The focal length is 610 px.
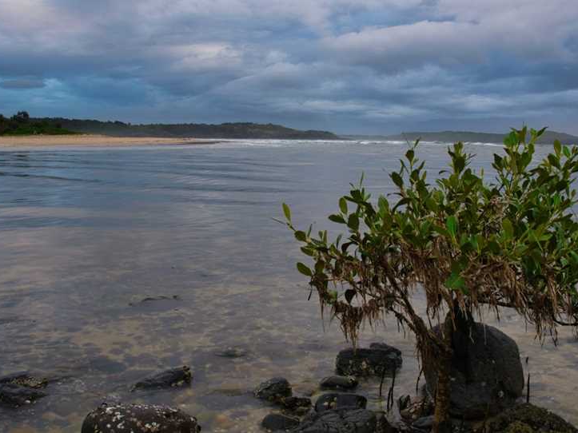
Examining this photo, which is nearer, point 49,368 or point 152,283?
point 49,368

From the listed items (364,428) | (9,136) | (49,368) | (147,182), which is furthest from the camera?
(9,136)

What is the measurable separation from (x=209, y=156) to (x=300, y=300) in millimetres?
35518

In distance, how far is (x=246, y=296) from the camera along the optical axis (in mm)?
9013

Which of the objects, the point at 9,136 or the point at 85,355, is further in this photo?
the point at 9,136

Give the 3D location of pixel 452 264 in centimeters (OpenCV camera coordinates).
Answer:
(110, 32, 403)

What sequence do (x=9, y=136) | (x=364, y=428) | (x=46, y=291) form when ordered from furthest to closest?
(x=9, y=136) → (x=46, y=291) → (x=364, y=428)

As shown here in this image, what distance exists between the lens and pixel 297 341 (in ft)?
24.3

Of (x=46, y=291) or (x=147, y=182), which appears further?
(x=147, y=182)

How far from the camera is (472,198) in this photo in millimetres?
4855

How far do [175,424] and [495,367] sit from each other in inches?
114

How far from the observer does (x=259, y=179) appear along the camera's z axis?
84.8 feet

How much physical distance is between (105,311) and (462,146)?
5.39 m

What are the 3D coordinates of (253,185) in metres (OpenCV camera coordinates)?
(-1.37, -1.17, 23.21)

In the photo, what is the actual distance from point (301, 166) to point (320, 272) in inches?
1171

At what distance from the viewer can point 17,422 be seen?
213 inches

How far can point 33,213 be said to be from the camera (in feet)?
53.4

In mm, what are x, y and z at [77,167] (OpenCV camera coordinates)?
(-11183, -2598, 32522)

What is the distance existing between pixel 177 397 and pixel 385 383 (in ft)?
6.89

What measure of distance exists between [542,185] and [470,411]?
82.5 inches

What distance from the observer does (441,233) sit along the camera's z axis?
13.3 feet

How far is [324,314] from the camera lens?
8.46 m

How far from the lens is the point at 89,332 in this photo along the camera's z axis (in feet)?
24.7
